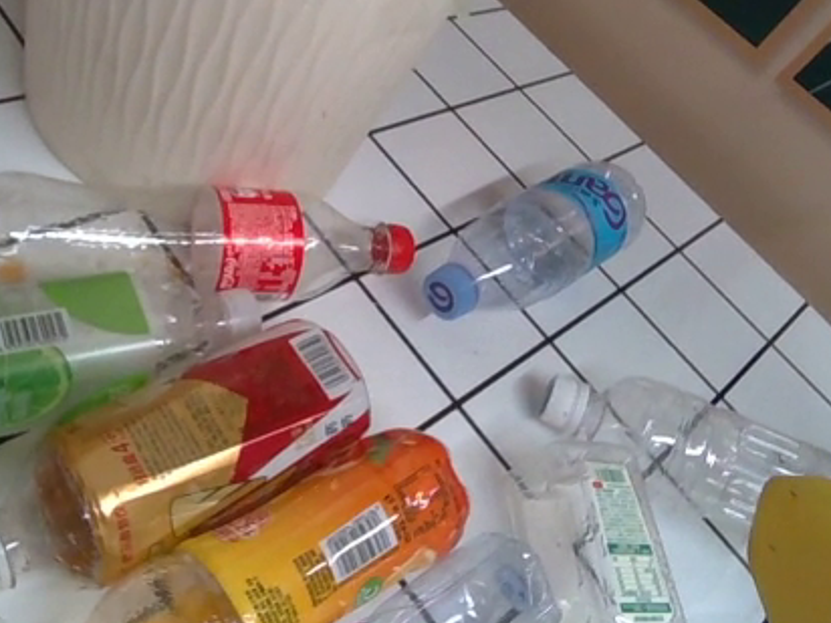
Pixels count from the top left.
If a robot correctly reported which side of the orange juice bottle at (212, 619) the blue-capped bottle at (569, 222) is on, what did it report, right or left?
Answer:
right
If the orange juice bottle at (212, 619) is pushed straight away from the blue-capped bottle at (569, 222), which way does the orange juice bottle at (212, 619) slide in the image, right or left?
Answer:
left
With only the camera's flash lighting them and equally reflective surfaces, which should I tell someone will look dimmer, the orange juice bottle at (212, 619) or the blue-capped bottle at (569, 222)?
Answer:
the blue-capped bottle
